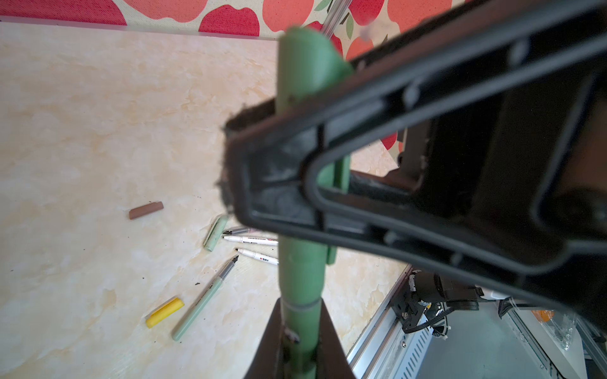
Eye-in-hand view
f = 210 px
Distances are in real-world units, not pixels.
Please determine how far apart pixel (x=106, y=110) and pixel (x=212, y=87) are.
about 19 cm

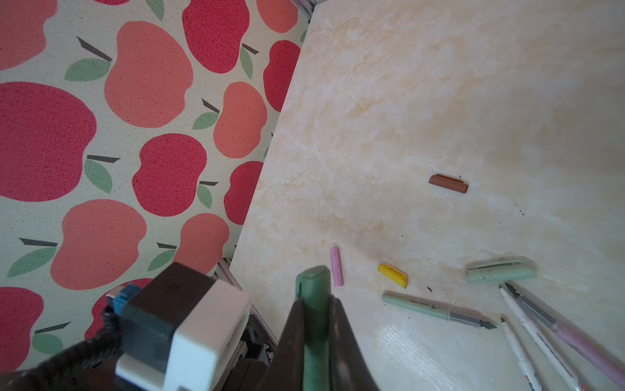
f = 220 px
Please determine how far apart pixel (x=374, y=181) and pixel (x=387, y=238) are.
about 9 cm

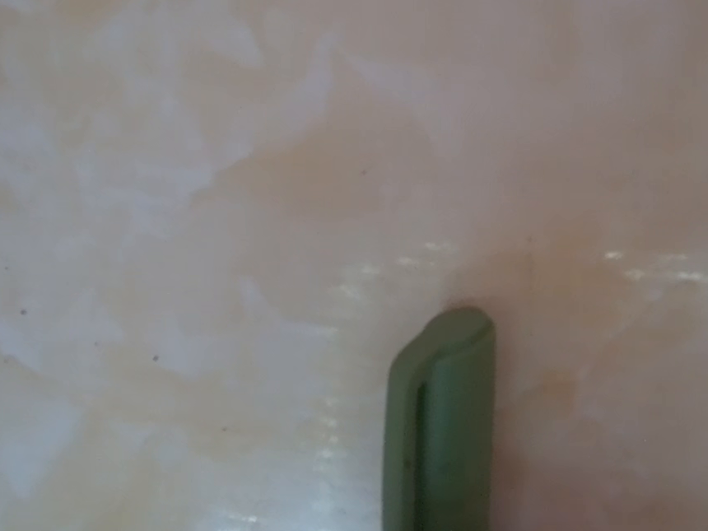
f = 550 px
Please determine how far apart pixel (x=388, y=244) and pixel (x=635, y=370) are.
about 4 cm

